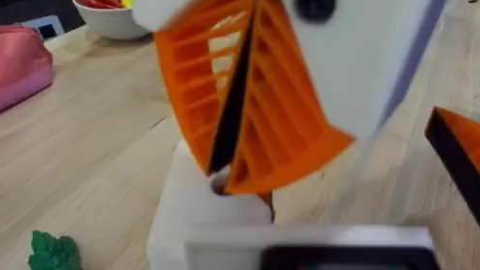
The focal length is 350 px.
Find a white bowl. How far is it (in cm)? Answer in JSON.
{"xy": [112, 12], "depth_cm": 54.4}
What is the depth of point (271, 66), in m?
0.116
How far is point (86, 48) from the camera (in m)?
0.591
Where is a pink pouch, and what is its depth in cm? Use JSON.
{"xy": [1, 68], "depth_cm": 44.2}
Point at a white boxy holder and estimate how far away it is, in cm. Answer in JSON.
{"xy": [193, 212], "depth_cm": 11.6}
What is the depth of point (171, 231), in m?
0.111
